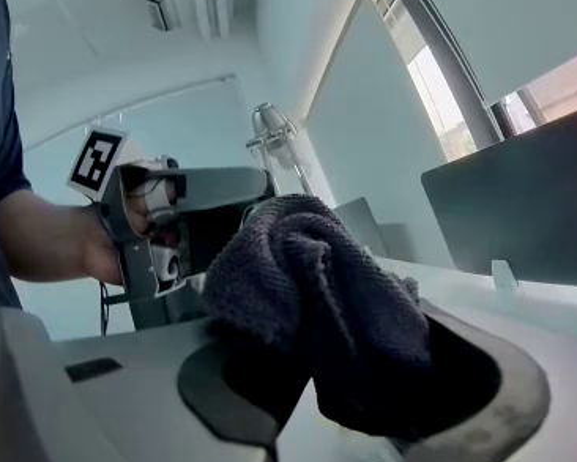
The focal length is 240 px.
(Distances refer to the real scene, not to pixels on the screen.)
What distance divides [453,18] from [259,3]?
1.72 meters

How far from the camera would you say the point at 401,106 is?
2.136 ft

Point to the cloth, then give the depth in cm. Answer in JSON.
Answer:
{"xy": [317, 294], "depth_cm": 8.1}

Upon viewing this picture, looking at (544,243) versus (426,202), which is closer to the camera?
(544,243)

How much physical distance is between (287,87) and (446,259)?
4.523ft

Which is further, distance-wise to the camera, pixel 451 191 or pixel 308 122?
pixel 308 122

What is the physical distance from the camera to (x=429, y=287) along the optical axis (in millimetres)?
493

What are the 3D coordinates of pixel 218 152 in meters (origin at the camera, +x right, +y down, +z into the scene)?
(-0.555, -0.579, 1.818)

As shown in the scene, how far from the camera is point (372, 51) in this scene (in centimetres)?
66.2

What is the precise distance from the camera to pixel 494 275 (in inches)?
12.86

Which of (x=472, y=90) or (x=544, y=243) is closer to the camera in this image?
(x=544, y=243)

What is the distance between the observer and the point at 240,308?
0.266ft

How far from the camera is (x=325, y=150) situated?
152.6 cm

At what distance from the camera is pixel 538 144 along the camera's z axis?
166 mm

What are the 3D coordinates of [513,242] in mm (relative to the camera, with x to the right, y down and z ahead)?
(342, 34, 265)

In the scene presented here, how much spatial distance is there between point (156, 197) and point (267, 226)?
5.12 inches

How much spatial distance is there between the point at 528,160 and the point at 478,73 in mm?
400

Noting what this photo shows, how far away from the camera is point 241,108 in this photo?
5.967 feet
